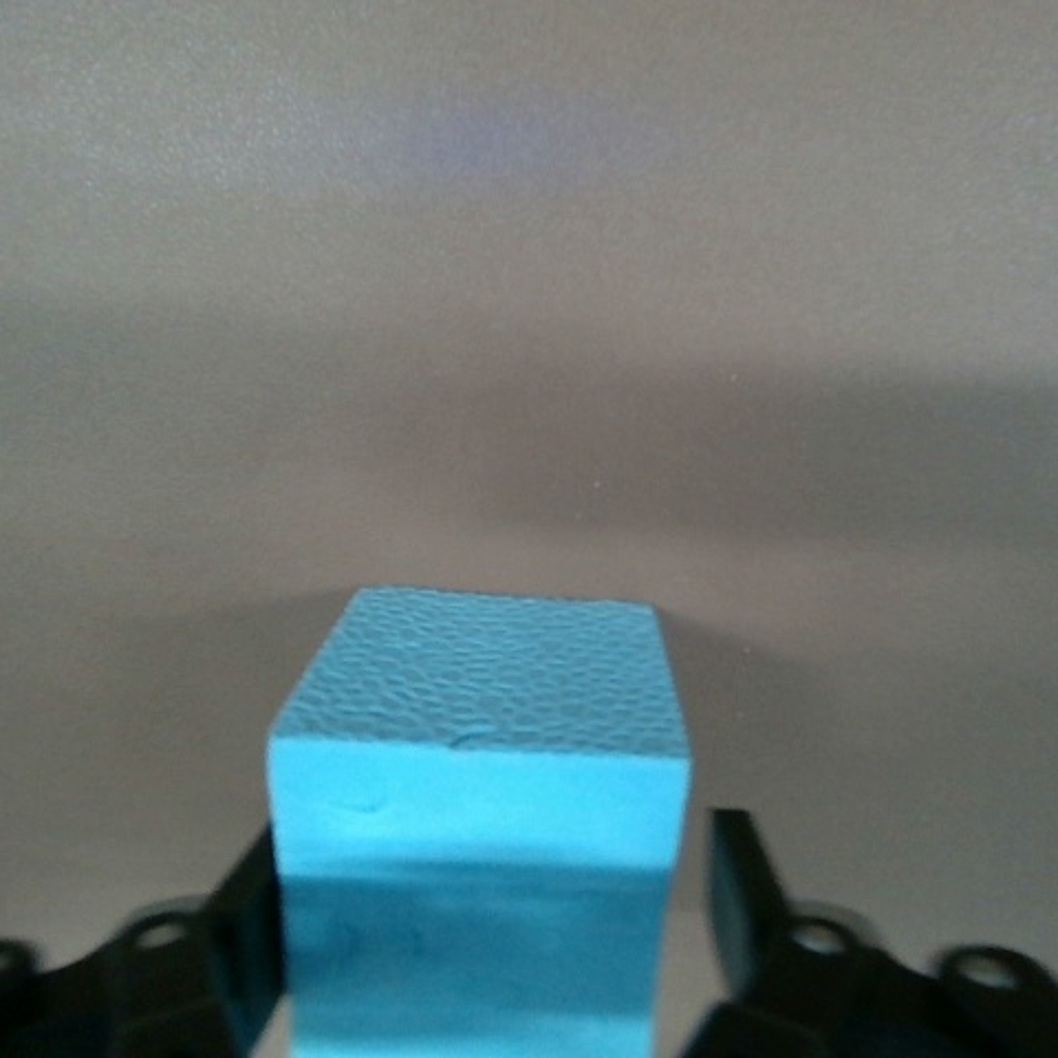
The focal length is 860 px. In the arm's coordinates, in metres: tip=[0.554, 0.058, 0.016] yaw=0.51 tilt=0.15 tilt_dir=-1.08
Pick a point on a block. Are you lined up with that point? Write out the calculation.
Block: pixel (474, 838)
Going straight down, the gripper lands at: (522, 842)
Offset right in the picture ≈ -0.004 m
Offset up in the picture ≈ 0.026 m
Picture right, in the arm's axes = (cos(yaw), sin(yaw)) = (cos(0.51), sin(0.51)) = (0.873, 0.488)
Picture up, in the arm's axes = (-sin(yaw), cos(yaw)) = (-0.488, 0.873)
Move = offset right * picture right + offset up * picture up = -0.004 * (0.873, 0.488) + 0.026 * (-0.488, 0.873) = (-0.016, 0.021) m
Goal = tip + move = (0.554, 0.058) + (-0.016, 0.021) = (0.538, 0.079) m
Distance to move = sqrt((-0.016)^2 + 0.021^2) = 0.026 m
Lined up (within 0.02 m)? 0.026 >= 0.02, so no
